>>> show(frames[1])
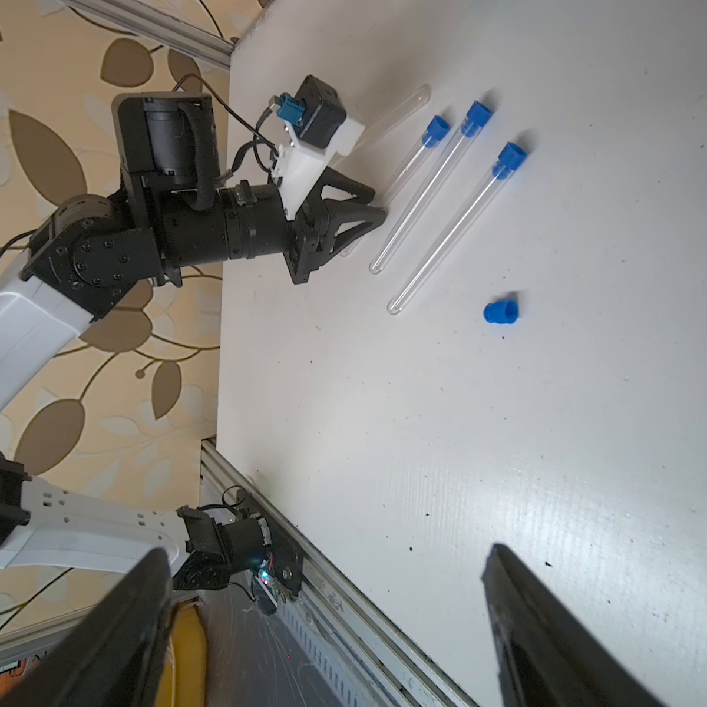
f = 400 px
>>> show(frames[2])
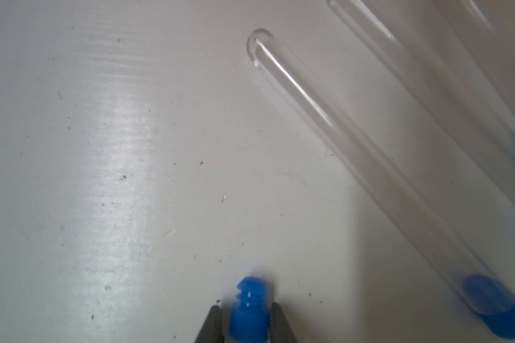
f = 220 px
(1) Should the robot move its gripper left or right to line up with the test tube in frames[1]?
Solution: Right
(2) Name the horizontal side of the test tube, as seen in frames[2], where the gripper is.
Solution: Left
